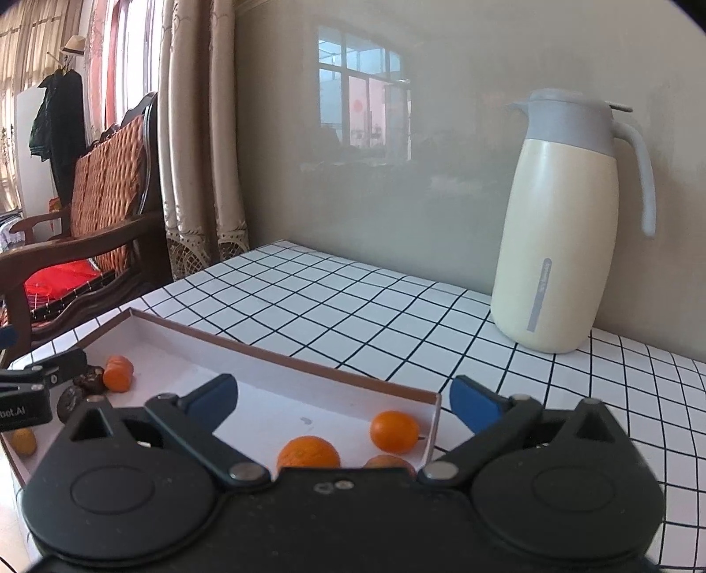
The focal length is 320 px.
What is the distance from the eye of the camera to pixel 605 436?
6.2cm

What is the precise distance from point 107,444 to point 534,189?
0.343 meters

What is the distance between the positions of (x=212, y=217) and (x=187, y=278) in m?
0.209

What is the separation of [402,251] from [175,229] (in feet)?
1.570

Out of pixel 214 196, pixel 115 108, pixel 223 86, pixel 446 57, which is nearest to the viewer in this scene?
pixel 446 57

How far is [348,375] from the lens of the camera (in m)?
0.228

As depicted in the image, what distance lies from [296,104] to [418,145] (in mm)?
254

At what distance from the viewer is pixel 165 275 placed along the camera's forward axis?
2.440 feet

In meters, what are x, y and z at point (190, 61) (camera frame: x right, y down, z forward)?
(-0.307, -0.473, 0.471)

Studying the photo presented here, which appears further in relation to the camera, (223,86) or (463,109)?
(223,86)

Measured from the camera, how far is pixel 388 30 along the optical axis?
1.199ft

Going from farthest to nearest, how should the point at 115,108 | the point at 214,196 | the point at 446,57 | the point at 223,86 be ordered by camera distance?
1. the point at 115,108
2. the point at 214,196
3. the point at 223,86
4. the point at 446,57

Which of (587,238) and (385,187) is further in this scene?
(385,187)

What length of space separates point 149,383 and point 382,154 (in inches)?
17.04

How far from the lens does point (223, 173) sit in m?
0.589

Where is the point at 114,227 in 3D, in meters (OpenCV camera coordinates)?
(-0.536, -0.168, 0.615)

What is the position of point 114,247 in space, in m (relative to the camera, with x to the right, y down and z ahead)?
(-0.527, -0.119, 0.610)

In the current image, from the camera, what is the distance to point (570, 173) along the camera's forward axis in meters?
0.232

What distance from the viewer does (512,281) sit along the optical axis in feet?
1.023

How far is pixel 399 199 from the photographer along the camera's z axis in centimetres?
47.4

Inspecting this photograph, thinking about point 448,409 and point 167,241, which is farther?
point 167,241

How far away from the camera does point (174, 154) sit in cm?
54.5

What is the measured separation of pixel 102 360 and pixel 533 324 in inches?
17.79
